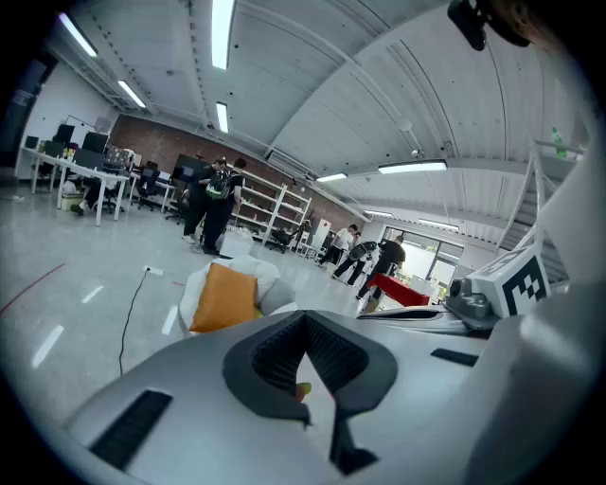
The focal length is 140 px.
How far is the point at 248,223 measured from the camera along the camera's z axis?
4523 millimetres

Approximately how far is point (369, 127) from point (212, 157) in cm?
435.5

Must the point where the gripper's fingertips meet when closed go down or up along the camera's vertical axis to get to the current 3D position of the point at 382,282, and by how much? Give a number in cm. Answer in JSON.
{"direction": "down", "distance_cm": 56.7}

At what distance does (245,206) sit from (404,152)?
435.4 cm

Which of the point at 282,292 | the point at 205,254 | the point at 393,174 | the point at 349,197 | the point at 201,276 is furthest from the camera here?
the point at 349,197

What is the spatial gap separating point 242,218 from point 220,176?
7.790 ft

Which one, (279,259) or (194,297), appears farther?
(279,259)

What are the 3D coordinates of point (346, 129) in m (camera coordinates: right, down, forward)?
(0.753, -2.011, 2.070)

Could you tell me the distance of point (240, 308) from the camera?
2.748 ft

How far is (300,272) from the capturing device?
10.529ft

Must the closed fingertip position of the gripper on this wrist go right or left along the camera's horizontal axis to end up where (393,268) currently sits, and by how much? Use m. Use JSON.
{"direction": "right", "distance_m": 1.525}

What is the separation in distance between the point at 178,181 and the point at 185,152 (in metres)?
0.969

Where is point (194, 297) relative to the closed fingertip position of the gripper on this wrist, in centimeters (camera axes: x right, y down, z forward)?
(-70.7, 29.7, 65.4)

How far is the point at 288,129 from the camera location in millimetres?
2621

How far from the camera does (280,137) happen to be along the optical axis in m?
3.046

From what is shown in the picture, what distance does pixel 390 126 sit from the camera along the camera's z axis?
1586mm

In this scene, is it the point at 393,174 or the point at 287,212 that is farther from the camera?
the point at 287,212

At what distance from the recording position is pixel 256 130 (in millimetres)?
3010

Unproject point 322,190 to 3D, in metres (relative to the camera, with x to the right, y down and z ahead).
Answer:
(0.708, -1.944, 5.058)

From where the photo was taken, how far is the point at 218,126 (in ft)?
10.331

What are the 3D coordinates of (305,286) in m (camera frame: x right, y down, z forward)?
(0.041, 0.777, 2.532)

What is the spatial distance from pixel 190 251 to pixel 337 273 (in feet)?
10.598

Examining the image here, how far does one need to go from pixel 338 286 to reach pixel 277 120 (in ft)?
12.863

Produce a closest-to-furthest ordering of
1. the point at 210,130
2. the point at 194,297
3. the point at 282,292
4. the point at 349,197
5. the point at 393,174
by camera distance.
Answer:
the point at 194,297
the point at 282,292
the point at 393,174
the point at 210,130
the point at 349,197

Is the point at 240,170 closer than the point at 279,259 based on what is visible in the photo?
Yes

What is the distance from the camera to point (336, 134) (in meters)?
2.325

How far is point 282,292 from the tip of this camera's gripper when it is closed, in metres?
1.089
